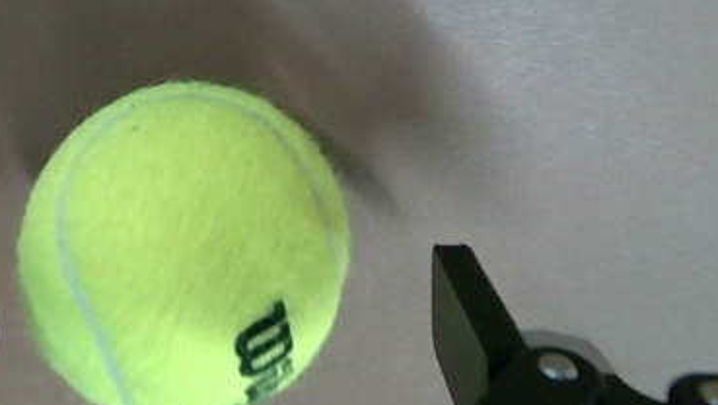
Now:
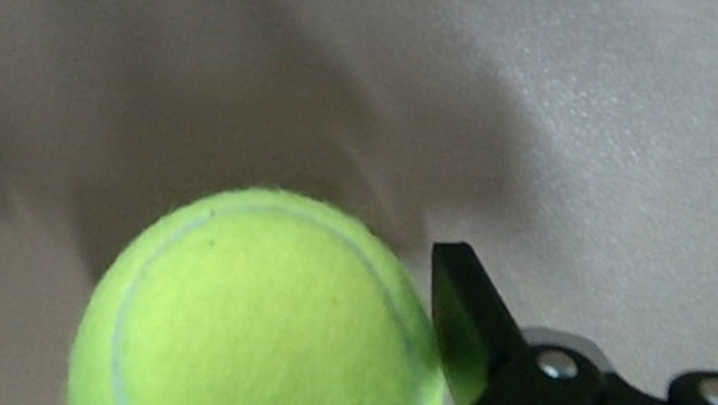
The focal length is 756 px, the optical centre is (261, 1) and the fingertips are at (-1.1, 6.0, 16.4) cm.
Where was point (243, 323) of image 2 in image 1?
[171, 188]
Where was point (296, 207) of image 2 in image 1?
[208, 92]
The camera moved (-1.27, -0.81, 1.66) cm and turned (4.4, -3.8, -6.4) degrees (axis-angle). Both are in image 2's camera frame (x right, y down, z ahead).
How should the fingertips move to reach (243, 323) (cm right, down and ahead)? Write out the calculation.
Match in image 1: (171, 188)
Lens distortion: small
Corrected for the turn = (171, 188) rotated by (-4.4, 3.8, 6.4) degrees = (196, 241)
Disparity in y = 241 - 323 = -82 px
Pixels from centre = 241 - 1 = 240 px
Depth = (focal length * move down - pixels from centre * move ahead) / disparity = (756 * (-0.81) - 240 * 1.66) / (-82) = (-612.36 - 398.4) / (-82) = -1010.76 / (-82) = 12.3 cm
Right of the camera = (x - centre x) * depth / focal length = (243 - 261) * 12.3 / 756 = -0.3 cm
Down from the camera = (y - centre y) * depth / focal length = (323 - 1) * 12.3 / 756 = 5.2 cm
From the fingertips = (right, down, depth) - fingertips = (-0.3, 5.2, 12.3) - (-1.1, 6.0, 16.4) = (0.8, -0.8, -4.1) cm
Between the fingers? maybe
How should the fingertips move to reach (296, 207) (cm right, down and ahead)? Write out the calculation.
Match in image 1: (208, 92)
Lens distortion: small
Corrected for the turn = (208, 92) rotated by (-4.4, 3.8, 6.4) degrees = (245, 147)
Disparity in y = 147 - 207 = -60 px
Pixels from centre = 147 - 1 = 146 px
Depth = (focal length * move down - pixels from centre * move ahead) / disparity = (756 * (-0.81) - 146 * 1.66) / (-60) = (-612.36 - 242.36) / (-60) = -854.72 / (-60) = 14.2 cm
Right of the camera = (x - centre x) * depth / focal length = (296 - 261) * 14.2 / 756 = 0.7 cm
Down from the camera = (y - centre y) * depth / focal length = (207 - 1) * 14.2 / 756 = 3.9 cm
From the fingertips = (right, down, depth) - fingertips = (0.7, 3.9, 14.2) - (-1.1, 6.0, 16.4) = (1.8, -2.1, -2.2) cm
Between the fingers? no
